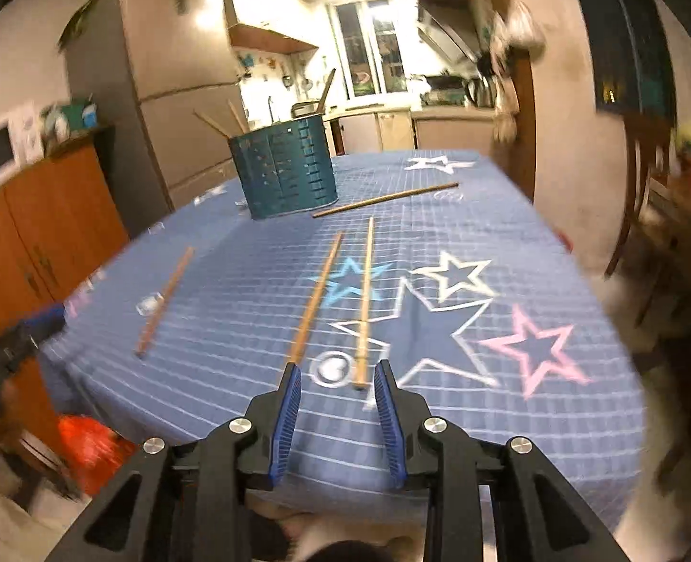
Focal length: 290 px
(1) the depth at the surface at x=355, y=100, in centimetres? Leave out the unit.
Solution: 300
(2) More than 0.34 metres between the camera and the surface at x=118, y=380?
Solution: no
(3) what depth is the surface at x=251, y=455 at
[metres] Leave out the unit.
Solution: 0.07
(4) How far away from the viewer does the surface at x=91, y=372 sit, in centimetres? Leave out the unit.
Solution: 20
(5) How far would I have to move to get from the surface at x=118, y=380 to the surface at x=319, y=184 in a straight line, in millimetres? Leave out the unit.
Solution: 360
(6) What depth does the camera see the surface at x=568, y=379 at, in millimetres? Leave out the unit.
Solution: 131
